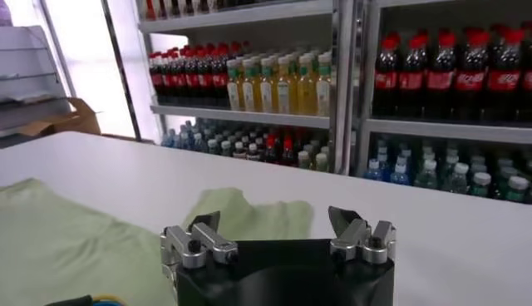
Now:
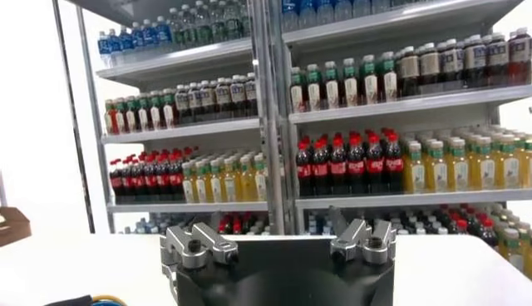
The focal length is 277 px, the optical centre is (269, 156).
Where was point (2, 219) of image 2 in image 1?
[74, 109]
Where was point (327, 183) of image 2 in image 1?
[417, 101]
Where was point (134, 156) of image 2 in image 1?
[175, 50]
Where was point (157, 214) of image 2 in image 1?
[202, 119]
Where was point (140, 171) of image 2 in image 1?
[180, 68]
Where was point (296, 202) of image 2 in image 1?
[364, 122]
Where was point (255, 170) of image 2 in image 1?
[318, 74]
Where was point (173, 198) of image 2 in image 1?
[217, 103]
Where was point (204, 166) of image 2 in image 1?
[254, 66]
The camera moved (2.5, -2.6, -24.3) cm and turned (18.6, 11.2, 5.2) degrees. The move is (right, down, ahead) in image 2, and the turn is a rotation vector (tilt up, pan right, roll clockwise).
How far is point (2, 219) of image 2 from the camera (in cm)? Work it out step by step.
In image 1: (74, 109)
Lens distortion: small
Without the rotation = (74, 109) rotated by (-18.6, -11.2, -5.2) degrees = (-24, 224)
Shift in x = -24 - 2 = -26 px
Pixels from centre = -24 - 269 = -293 px
Depth = (focal length * move right - pixels from centre * move ahead) / shift = (277 * 2.5 - (-293) * (-24.3)) / (-26) = (692.5 - 7119.9) / (-26) = -6427.4 / (-26) = 247.2 cm
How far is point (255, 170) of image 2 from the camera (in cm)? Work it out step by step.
In image 1: (318, 74)
Lens distortion: small
Without the rotation = (318, 74) rotated by (-18.6, -11.2, -5.2) degrees = (259, 165)
Shift in y = 165 - 170 = -5 px, too small to triangulate
Estimated depth ≈ 121.3 cm
